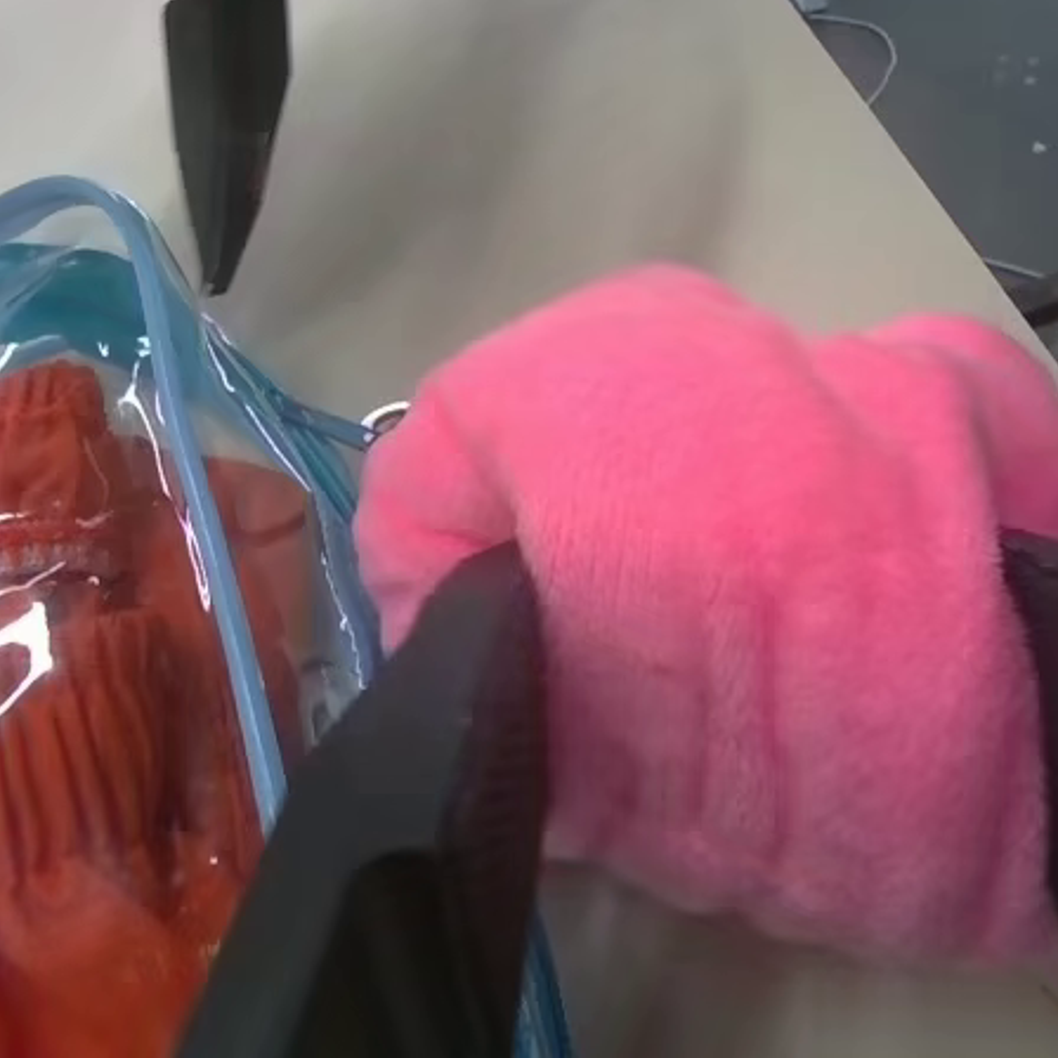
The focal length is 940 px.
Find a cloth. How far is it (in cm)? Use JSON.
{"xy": [752, 513], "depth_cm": 8.3}
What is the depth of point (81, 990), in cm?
10.6
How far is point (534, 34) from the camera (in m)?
0.237
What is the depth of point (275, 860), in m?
0.061
